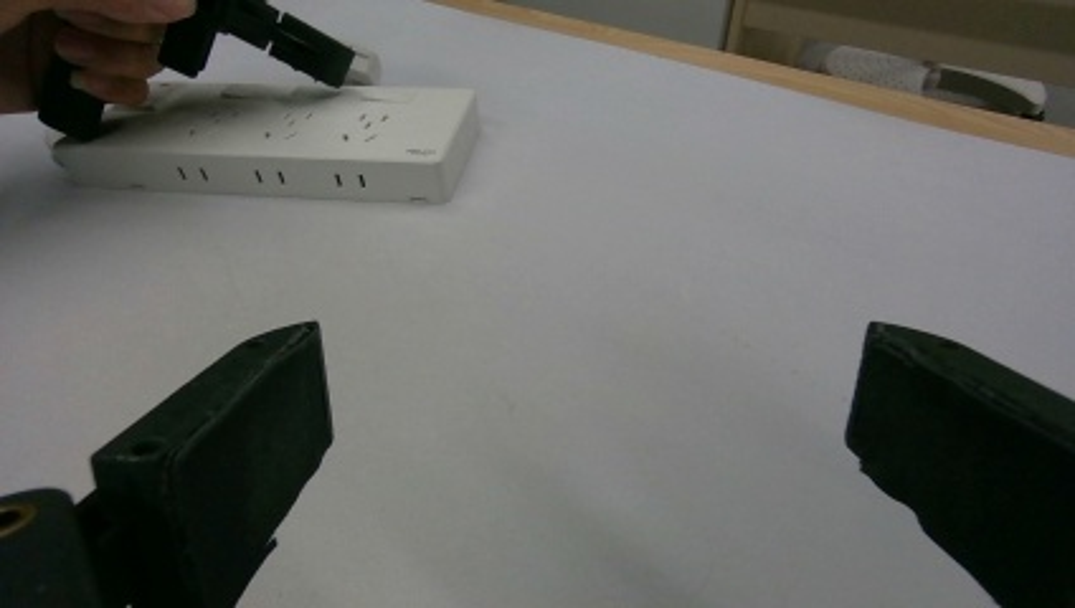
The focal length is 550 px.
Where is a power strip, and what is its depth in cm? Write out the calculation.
Location: (254, 140)
Edges: (105, 134), (473, 146)
Size in pixels = sqrt((473 - 105)^2 + (146 - 134)^2) = 368 px
True size ≈ 19.8 cm
Distance = focal length * true size / size in pixels = 550 * 19.8 / 368 = 29.6 cm
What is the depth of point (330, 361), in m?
0.206
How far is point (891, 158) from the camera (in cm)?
30.0
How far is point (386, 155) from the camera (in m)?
0.270
